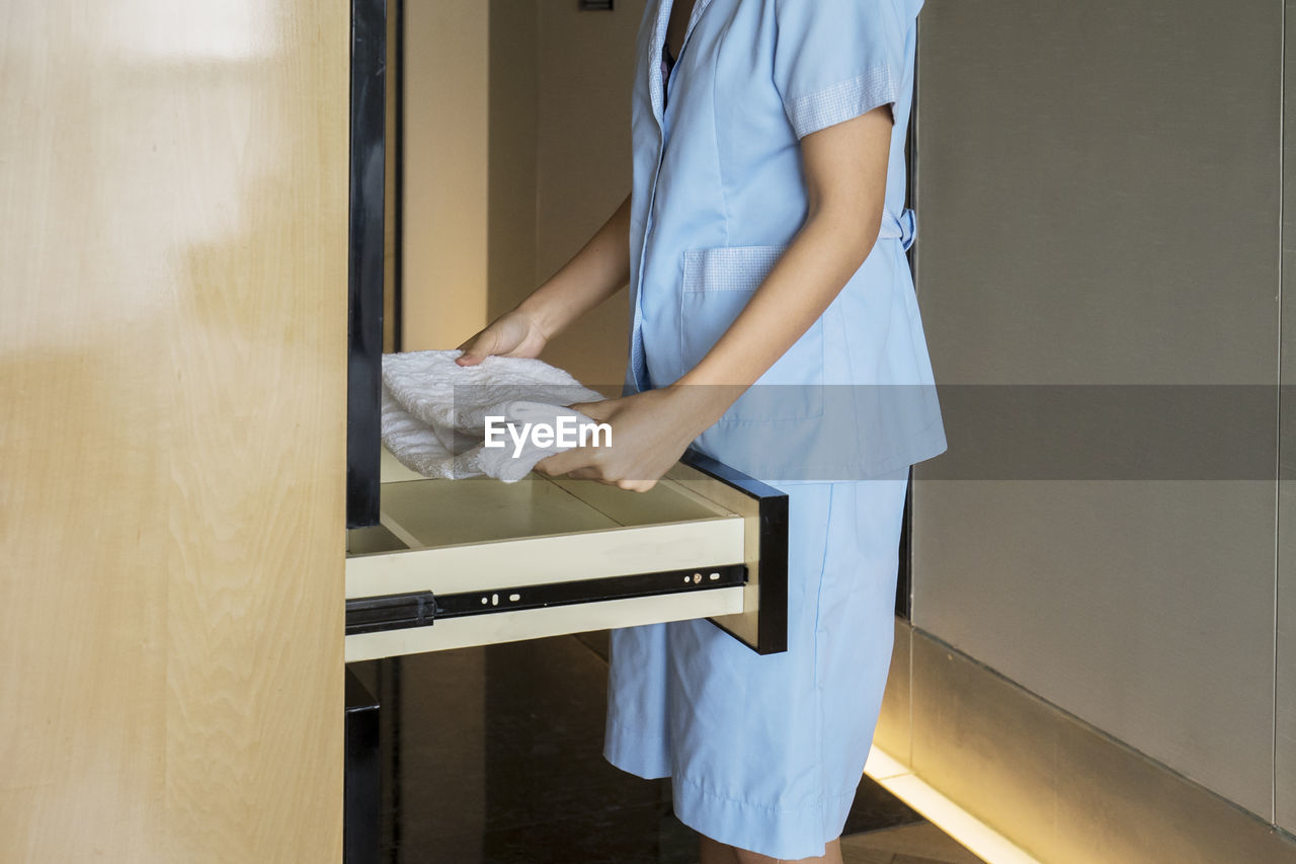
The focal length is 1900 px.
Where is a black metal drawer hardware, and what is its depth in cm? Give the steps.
Position in the image: (529, 596)
Edge pixels: (346, 615), (743, 572)
Span in pixels = sqrt((743 - 346)^2 + (615 - 572)^2) = 399 px
Actual span: about 37.1 cm
Distance = focal length * actual span / span in pixels = 1900 * 37.1 / 399 = 176.7 cm
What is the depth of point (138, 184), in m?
1.472
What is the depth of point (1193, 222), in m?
2.615
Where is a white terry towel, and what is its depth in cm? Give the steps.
Position in the image: (463, 410)
Edge pixels: (383, 415), (600, 397)
Span in pixels = sqrt((600 - 383)^2 + (415 - 397)^2) = 218 px
Actual span: about 23.6 cm
Distance = focal length * actual span / span in pixels = 1900 * 23.6 / 218 = 205.7 cm
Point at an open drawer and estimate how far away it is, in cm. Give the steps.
Position in the image: (564, 559)
Edge pixels: (346, 571), (786, 548)
Span in pixels = sqrt((786 - 346)^2 + (571 - 548)^2) = 441 px
Actual span: about 42.5 cm
Distance = focal length * actual span / span in pixels = 1900 * 42.5 / 441 = 183.1 cm
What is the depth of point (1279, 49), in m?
2.438
